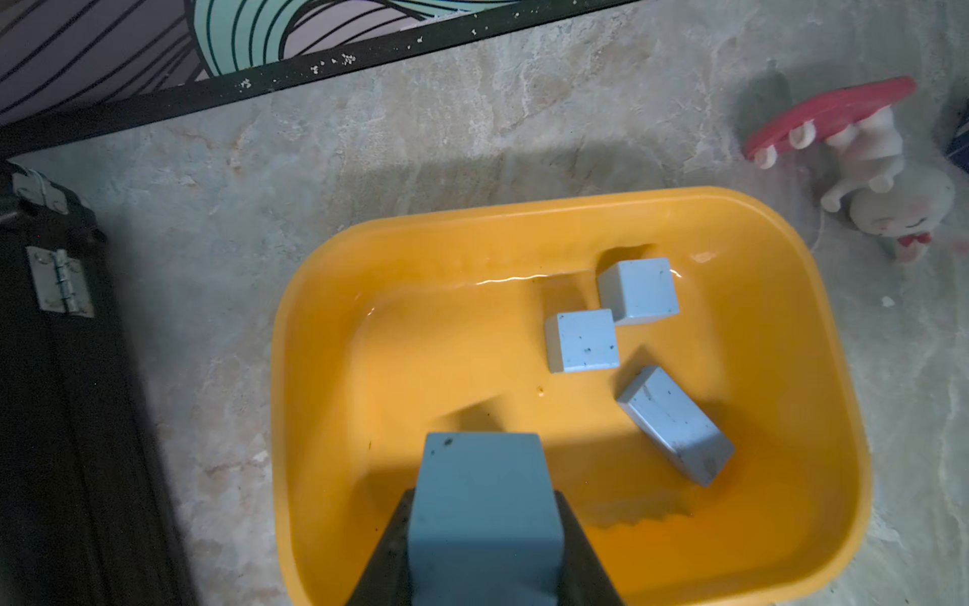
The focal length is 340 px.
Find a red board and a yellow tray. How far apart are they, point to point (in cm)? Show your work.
Red board: at (843, 106), depth ≈ 19.0 cm
Yellow tray: at (415, 308), depth ≈ 20.6 cm
Difference across the image ≈ 26.5 cm
Depth difference = 20.6 - 19.0 = 1.6 cm
Total distance = sqrt(difference across the image^2 + depth difference^2) = sqrt(26.5^2 + 1.6^2) = 26.5 cm
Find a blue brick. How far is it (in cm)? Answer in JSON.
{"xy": [580, 333], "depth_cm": 17.8}
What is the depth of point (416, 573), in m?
0.068
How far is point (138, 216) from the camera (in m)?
0.213
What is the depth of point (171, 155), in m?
0.220
